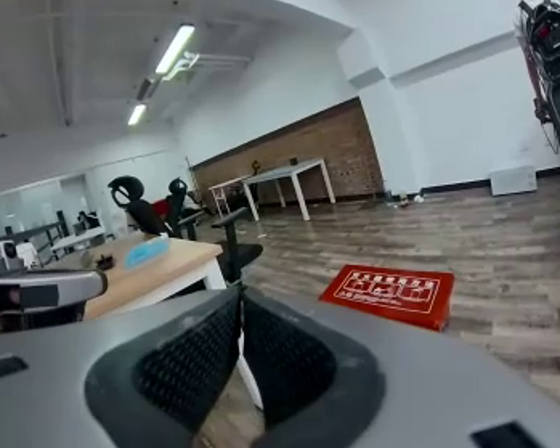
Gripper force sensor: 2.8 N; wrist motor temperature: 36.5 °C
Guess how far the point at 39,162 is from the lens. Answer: About 3.98 m.
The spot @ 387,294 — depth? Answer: About 0.69 m.
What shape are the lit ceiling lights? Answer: Long and narrow
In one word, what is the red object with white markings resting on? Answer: Floor
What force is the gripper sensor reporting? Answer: 2.8 N
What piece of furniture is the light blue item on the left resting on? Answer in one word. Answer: Table
